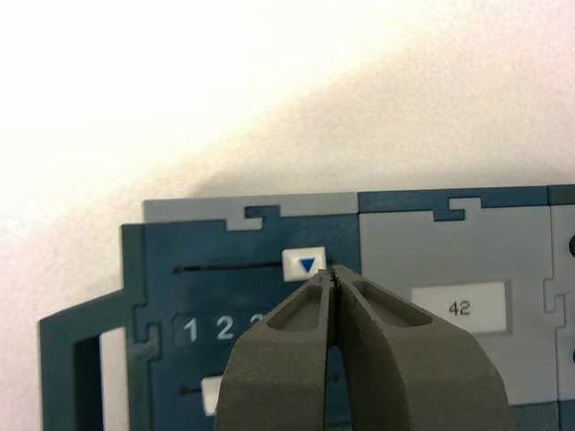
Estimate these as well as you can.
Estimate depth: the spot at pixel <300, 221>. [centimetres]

18.1 cm

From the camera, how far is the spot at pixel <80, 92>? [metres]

0.262 m

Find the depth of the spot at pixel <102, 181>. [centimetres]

26.3 cm

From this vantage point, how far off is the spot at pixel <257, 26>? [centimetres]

26.9 cm

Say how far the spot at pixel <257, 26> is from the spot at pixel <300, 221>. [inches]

6.4 in

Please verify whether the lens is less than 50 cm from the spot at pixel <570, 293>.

yes

